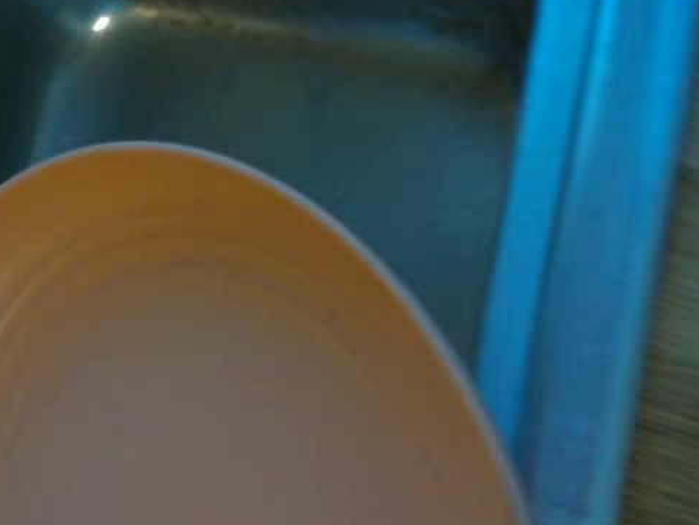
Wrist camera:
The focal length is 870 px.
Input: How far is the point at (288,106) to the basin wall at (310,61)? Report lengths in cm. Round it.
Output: 3 cm
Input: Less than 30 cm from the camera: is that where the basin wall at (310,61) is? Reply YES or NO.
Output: NO
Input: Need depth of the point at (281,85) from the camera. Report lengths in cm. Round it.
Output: 49 cm
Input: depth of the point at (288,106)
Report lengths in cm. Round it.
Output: 49 cm
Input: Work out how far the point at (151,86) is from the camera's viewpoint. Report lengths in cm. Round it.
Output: 52 cm
